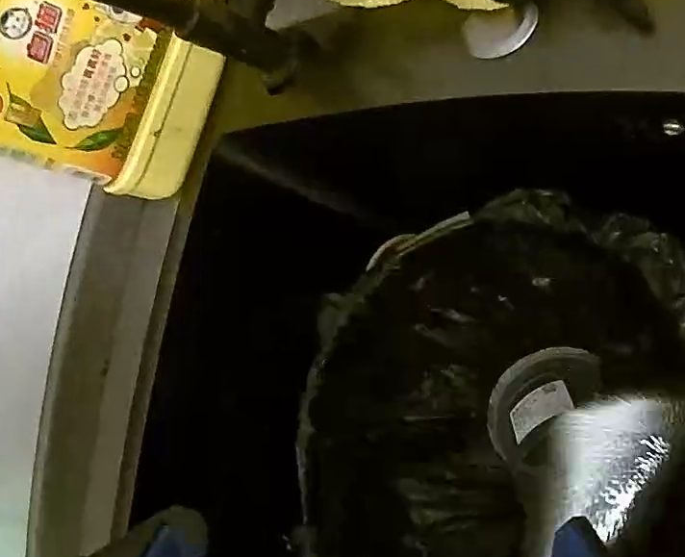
> Which of the point at (417,61) or the point at (349,439) is the shorter distance from the camera?
That's the point at (417,61).
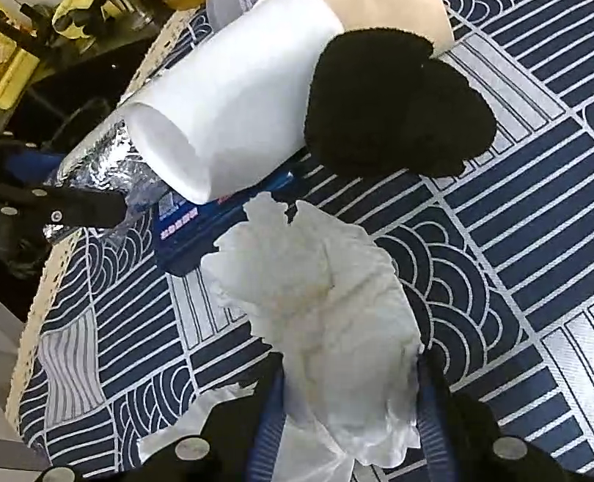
> Which of the point at (345,455) or the point at (75,187) is the shorter distance from the camera?
That's the point at (345,455).
